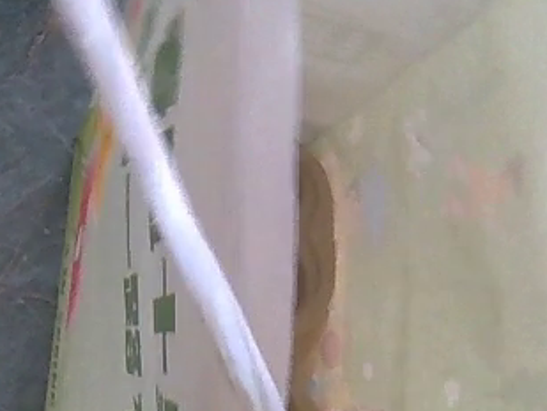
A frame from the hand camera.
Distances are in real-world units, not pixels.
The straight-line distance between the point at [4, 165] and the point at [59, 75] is 5.7 centimetres.
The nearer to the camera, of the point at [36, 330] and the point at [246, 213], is the point at [246, 213].
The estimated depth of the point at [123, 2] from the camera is 37.4 centimetres.
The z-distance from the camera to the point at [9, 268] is 30.9 centimetres.
